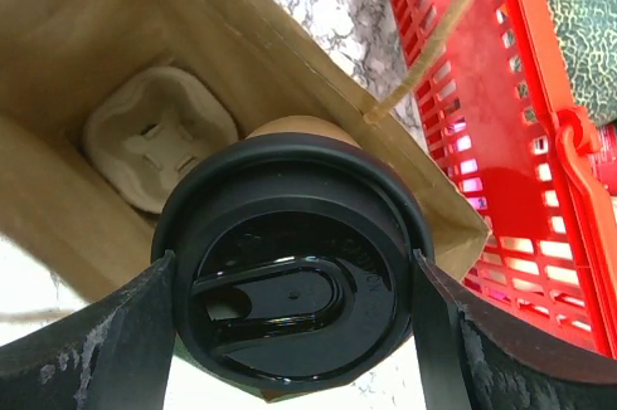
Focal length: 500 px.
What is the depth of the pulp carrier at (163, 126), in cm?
39.8
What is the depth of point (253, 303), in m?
0.145
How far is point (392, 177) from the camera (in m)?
0.142
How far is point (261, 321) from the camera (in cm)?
14.8
